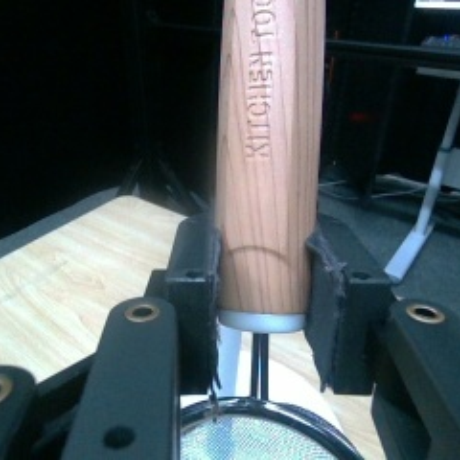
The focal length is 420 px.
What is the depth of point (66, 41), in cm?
131.5
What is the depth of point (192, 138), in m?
1.710
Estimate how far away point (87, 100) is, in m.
1.483
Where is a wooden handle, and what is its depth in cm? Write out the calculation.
Pixel: (271, 91)
Edges: (216, 153), (316, 158)
Size in the image = sqrt((316 - 216)**2 + (158 - 153)**2) = 100 px
True size ~ 2.2 cm
Distance = focal length * true size / size in the image = 420 * 2.2 / 100 = 9.2 cm
